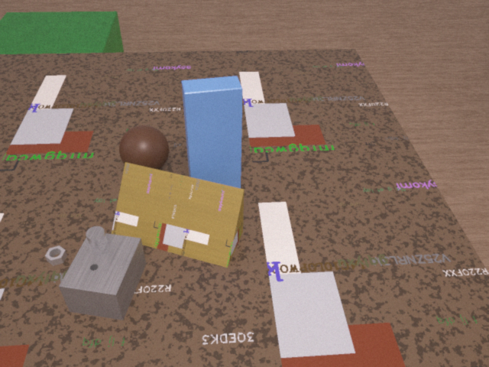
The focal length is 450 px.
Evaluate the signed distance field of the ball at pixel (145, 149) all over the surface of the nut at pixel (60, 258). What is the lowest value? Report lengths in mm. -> 117
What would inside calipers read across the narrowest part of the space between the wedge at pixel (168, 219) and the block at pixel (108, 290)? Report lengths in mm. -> 21
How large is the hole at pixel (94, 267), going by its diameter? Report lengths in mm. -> 7
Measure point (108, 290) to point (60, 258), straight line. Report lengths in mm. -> 90
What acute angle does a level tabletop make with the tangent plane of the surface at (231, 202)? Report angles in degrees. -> 51
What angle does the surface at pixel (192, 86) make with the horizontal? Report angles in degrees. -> 0
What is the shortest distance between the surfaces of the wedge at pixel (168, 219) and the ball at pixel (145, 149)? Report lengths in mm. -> 34
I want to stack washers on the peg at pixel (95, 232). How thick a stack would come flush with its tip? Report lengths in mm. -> 21
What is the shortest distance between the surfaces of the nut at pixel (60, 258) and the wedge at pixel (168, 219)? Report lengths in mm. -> 45
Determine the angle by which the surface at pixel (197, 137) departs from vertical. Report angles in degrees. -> 0
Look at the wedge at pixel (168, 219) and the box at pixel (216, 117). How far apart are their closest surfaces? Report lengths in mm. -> 8
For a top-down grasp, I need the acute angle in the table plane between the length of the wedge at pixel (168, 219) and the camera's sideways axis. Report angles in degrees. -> 18
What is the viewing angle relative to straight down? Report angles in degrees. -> 48
